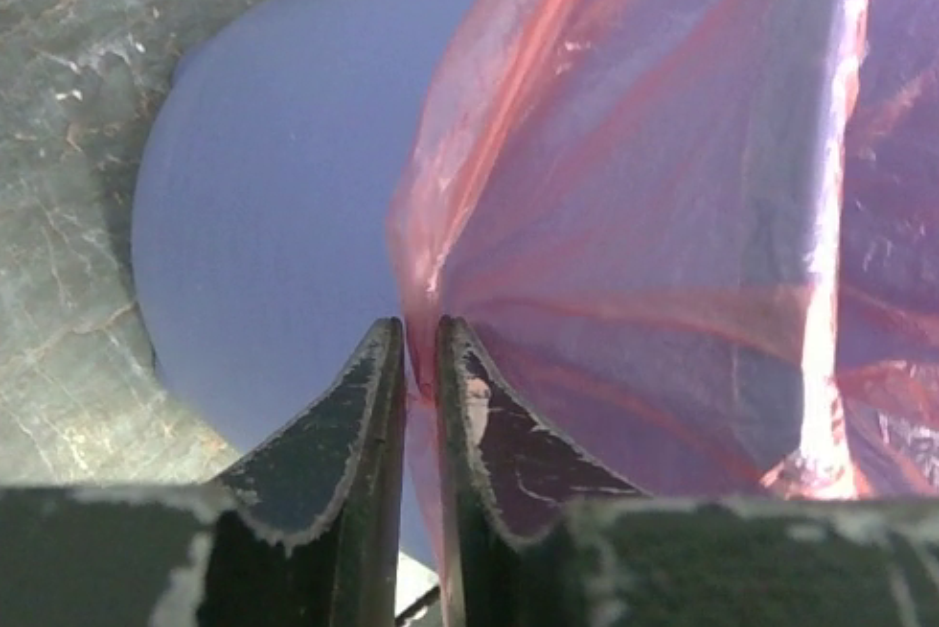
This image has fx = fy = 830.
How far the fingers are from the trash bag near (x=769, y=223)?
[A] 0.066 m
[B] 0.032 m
[A]

